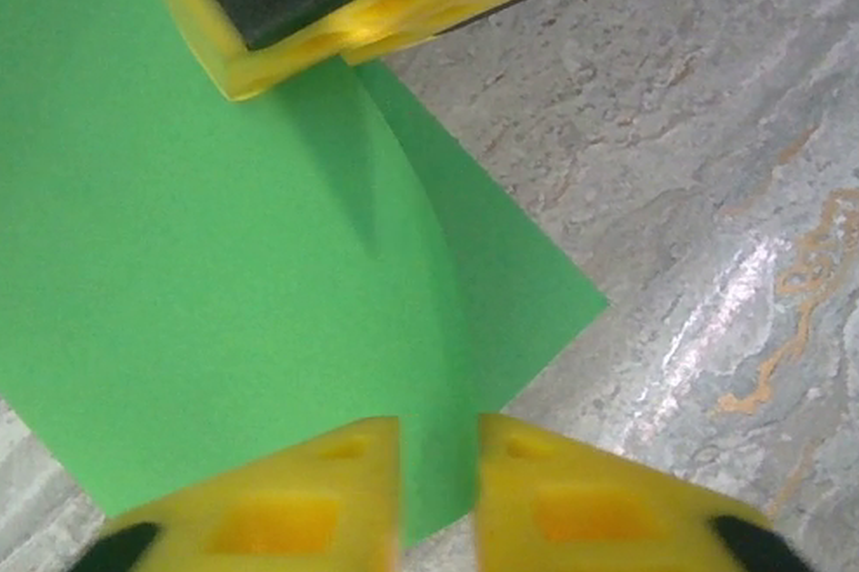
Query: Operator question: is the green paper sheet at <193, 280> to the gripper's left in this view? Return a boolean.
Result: true
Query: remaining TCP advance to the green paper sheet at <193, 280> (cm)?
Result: 4.3
